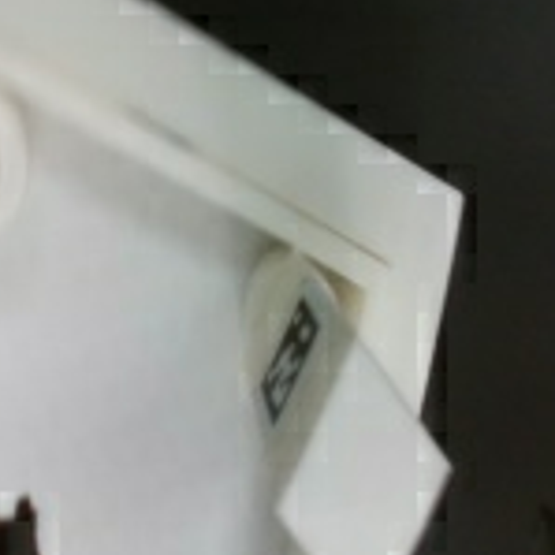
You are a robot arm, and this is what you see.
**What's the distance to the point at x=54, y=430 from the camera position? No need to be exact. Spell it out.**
Twenty-two centimetres

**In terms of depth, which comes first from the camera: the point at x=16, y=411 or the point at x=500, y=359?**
The point at x=16, y=411

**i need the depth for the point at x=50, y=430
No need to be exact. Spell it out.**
Twenty-two centimetres

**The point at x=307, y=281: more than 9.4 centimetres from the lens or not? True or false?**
True

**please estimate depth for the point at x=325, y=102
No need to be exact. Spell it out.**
Twenty-two centimetres

